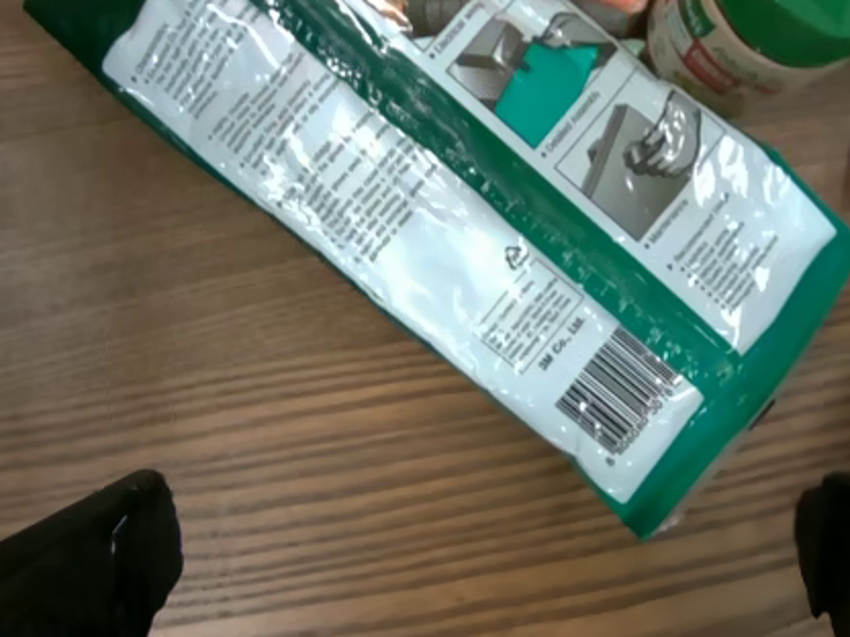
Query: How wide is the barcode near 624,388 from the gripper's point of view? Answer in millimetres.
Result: 36 millimetres
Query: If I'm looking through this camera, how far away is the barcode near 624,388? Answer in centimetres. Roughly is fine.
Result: 23 centimetres
